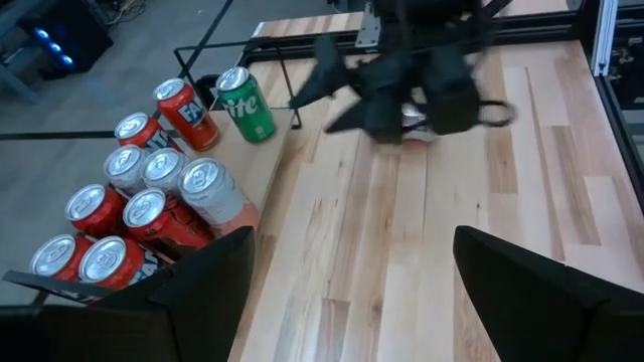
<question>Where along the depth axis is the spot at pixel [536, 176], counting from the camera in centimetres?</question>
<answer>~48.9 cm</answer>
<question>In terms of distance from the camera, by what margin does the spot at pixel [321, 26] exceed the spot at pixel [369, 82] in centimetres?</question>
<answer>~46.6 cm</answer>
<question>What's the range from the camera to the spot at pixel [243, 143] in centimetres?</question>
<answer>~60.4 cm</answer>
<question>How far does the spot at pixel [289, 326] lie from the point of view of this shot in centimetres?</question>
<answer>~44.2 cm</answer>
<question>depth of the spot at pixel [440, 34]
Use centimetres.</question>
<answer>~33.5 cm</answer>
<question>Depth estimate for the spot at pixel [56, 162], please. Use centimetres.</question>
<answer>~210.7 cm</answer>
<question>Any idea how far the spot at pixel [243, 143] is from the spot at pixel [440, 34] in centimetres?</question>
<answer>~39.1 cm</answer>
